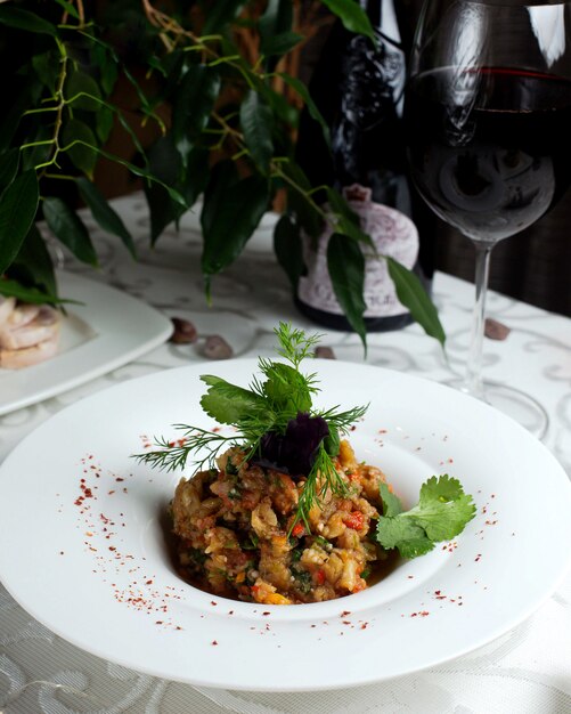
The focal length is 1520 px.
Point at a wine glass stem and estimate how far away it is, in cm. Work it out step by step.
Location: (478, 321)
Endpoints: (473, 396), (483, 242)
Span in pixels = √((483 - 473)² + (396 - 242)²) = 154 px
Actual span ≈ 9.0 cm
Depth = focal length × actual span / span in pixels = 1520 × 9.0 / 154 = 88.8 cm
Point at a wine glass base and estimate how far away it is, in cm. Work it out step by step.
Location: (513, 405)
Endpoints: (453, 380), (548, 424)
Span in pixels = √((548 - 453)² + (424 - 380)²) = 105 px
Actual span ≈ 6.2 cm
Depth = focal length × actual span / span in pixels = 1520 × 6.2 / 105 = 89.8 cm
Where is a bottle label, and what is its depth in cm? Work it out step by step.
Location: (376, 269)
Endpoints: (320, 309), (400, 212)
Span in pixels = √((400 - 320)² + (309 - 212)²) = 126 px
Actual span ≈ 7.9 cm
Depth = focal length × actual span / span in pixels = 1520 × 7.9 / 126 = 95.3 cm
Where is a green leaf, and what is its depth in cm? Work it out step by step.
Location: (348, 280)
Endpoints: (339, 233), (365, 347)
Span in pixels = √((365 - 339)² + (347 - 233)²) = 117 px
Actual span ≈ 7.0 cm
Depth = focal length × actual span / span in pixels = 1520 × 7.0 / 117 = 90.9 cm
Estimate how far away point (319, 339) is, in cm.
96.8
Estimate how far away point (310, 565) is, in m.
0.70
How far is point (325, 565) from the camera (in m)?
0.70
